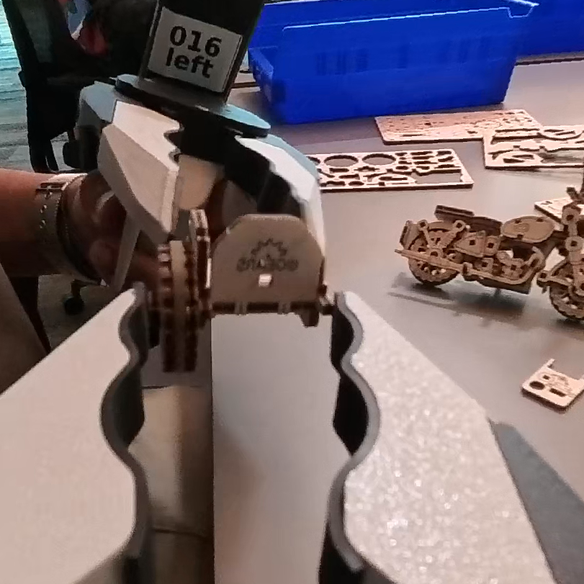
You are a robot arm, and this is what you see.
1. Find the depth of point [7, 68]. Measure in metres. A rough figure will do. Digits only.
4.44
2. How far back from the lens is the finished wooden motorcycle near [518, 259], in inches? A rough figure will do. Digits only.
14
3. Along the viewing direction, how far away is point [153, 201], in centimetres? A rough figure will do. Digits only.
16
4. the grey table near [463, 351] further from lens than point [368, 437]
Yes
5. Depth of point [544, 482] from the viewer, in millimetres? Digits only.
82
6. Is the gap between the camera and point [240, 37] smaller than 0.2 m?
No
